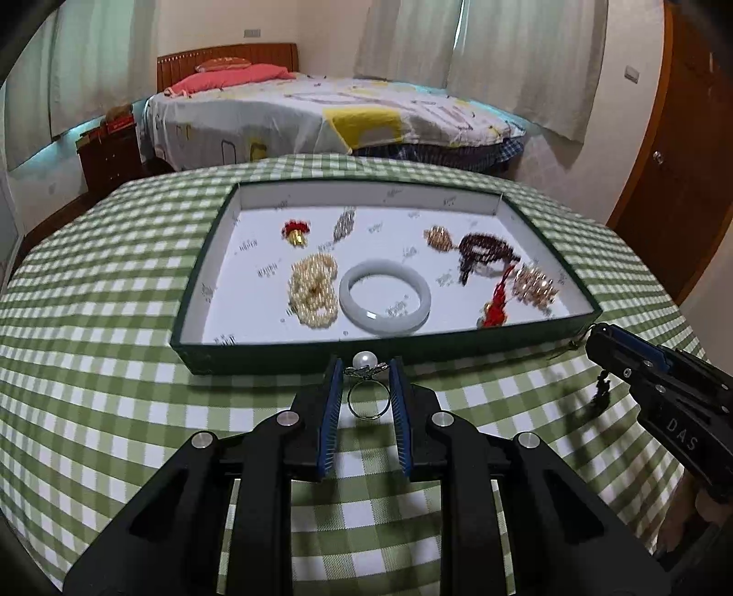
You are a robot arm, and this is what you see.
The straight-line distance between the bed at (320, 114) and the spot at pixel (572, 128) is 144.0 centimeters.
Measured from the camera, the spot at pixel (514, 91) is 109.3 centimeters away.
From where the picture was taken, the green tray at (192, 293) is about 16.0 centimeters away.
Measured from the camera, the farther of the spot at pixel (443, 215) and the bed at (320, 114) is the bed at (320, 114).
